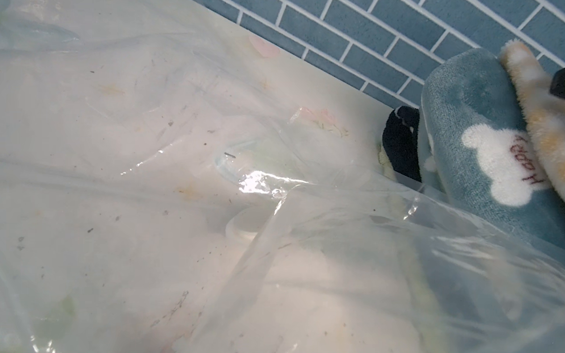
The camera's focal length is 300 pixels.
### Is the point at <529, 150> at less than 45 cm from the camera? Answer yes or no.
Yes.

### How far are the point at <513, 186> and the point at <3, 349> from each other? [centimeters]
34.8

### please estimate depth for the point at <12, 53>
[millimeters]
289

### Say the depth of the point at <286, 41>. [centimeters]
53.4

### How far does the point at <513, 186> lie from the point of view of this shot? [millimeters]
223

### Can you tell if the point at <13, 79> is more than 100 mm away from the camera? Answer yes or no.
Yes.

